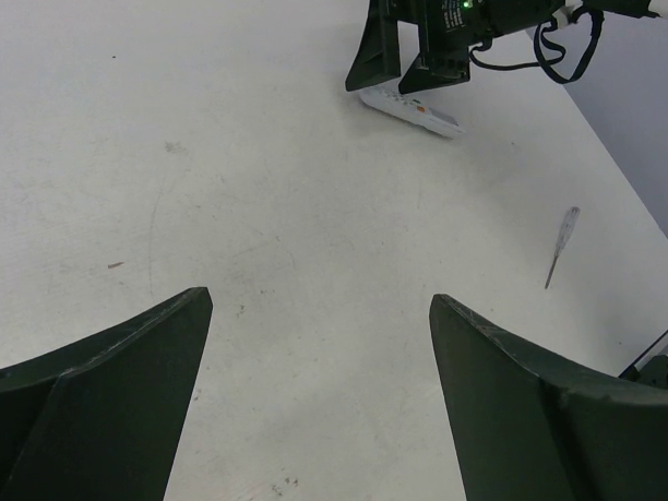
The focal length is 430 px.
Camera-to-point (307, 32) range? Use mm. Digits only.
534

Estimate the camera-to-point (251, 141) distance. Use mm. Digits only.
451

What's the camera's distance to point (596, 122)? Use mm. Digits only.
700

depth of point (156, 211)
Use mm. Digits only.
391

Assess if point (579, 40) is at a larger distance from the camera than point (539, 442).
yep

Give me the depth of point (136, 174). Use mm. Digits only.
397

